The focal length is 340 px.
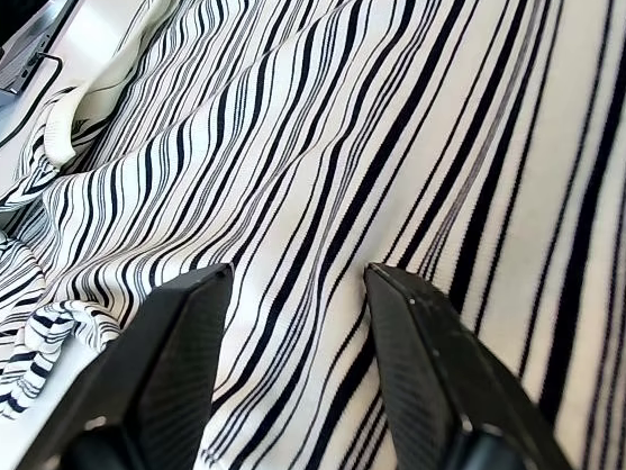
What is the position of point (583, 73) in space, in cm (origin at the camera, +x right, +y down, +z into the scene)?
(7.7, -4.6, 10.0)

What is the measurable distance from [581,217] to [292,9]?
0.609 feet

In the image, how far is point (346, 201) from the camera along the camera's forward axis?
0.115 meters

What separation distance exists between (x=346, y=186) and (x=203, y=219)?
0.070 metres

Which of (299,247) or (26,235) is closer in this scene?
(299,247)

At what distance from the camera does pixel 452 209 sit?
0.101 metres

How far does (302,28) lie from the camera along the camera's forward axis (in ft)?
0.604

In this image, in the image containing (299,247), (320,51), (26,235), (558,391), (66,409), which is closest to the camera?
(66,409)

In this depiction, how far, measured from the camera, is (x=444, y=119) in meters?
0.118

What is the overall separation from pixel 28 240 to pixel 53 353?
5.82 inches

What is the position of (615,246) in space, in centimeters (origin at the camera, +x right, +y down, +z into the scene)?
(6.8, 0.3, 7.8)

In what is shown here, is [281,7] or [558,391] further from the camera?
[281,7]

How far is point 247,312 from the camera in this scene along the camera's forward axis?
4.57 inches

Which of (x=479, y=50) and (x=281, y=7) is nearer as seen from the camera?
(x=479, y=50)

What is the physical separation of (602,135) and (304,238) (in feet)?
0.285

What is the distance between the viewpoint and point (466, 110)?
0.387ft

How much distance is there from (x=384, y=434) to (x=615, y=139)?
3.70 inches

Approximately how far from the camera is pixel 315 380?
94mm

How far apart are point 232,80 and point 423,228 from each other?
0.153 metres

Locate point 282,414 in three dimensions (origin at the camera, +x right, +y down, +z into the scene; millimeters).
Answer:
(-9, 52, 94)

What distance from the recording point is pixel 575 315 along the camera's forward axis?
7.6 centimetres

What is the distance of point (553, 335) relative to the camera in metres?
0.077

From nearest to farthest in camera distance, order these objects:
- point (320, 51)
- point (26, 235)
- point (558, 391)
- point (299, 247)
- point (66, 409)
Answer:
1. point (66, 409)
2. point (558, 391)
3. point (299, 247)
4. point (320, 51)
5. point (26, 235)
